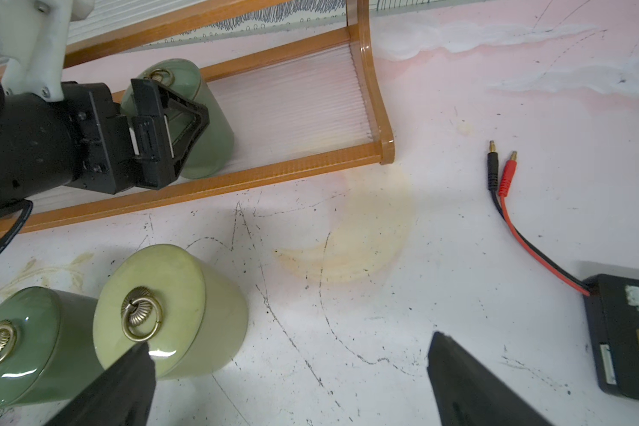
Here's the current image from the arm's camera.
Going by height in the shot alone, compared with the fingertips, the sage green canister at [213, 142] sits higher.
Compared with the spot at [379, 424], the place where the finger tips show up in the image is higher.
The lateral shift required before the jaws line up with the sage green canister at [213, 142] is 0.077 meters left.
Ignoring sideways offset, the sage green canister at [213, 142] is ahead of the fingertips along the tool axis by 0.215 meters.
